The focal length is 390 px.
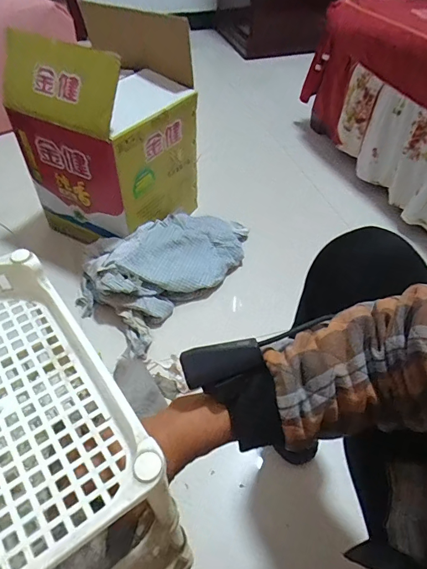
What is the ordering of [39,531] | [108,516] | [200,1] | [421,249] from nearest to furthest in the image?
[108,516]
[39,531]
[421,249]
[200,1]

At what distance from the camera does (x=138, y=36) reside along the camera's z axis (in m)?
0.948

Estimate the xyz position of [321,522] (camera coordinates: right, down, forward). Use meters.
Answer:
(0.179, 0.394, 0.651)

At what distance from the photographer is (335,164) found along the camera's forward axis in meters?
1.299

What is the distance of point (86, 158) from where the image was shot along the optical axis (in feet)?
2.820

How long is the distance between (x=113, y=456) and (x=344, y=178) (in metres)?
1.186

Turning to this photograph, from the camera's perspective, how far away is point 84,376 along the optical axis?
0.341m

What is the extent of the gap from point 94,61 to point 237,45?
152.3 cm

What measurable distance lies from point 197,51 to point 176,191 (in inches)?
53.14

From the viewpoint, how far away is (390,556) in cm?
30.5

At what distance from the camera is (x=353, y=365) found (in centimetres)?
32.1

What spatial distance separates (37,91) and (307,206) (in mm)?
920

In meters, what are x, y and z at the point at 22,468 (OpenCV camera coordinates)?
(-0.141, 0.136, 0.289)

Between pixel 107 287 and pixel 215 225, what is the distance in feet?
1.140

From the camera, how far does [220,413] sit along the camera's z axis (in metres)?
0.338

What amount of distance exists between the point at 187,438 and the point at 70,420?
97 mm

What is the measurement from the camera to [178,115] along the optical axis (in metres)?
0.914

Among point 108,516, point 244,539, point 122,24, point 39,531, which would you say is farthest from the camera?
point 122,24

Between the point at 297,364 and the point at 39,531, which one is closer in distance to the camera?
the point at 39,531

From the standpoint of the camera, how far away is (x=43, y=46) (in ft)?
2.620

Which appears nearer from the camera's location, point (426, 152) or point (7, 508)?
point (7, 508)

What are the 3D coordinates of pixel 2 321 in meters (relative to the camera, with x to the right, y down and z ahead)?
(-0.204, 0.036, 0.380)

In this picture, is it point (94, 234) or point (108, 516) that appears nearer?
point (108, 516)
